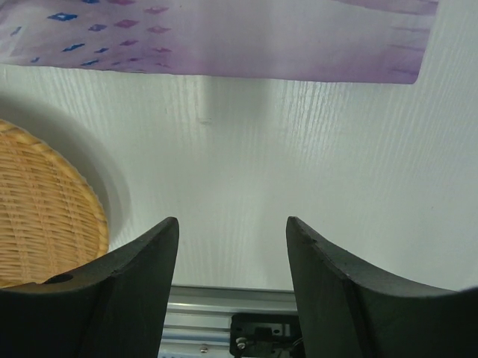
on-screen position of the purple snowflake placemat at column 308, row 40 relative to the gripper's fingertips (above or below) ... Above.
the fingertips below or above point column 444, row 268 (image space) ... Above.
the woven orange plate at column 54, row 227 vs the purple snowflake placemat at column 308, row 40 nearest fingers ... The purple snowflake placemat.
